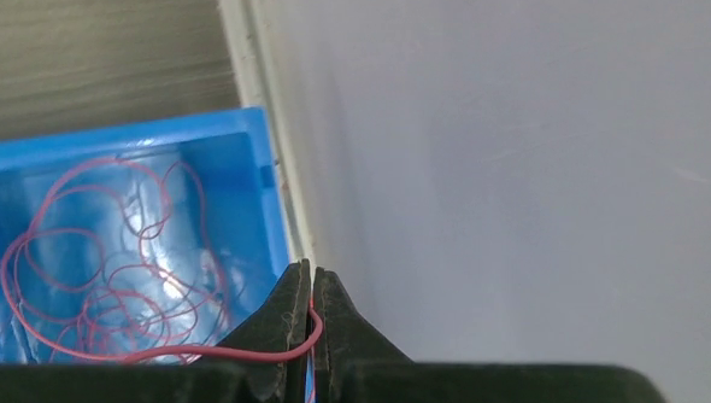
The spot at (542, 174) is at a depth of 9 in.
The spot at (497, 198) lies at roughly 10 in from the camera.
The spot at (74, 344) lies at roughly 12 in from the camera.
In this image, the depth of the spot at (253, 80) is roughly 15 in.
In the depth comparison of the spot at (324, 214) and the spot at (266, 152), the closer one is the spot at (266, 152).
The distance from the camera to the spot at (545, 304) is 10 in.
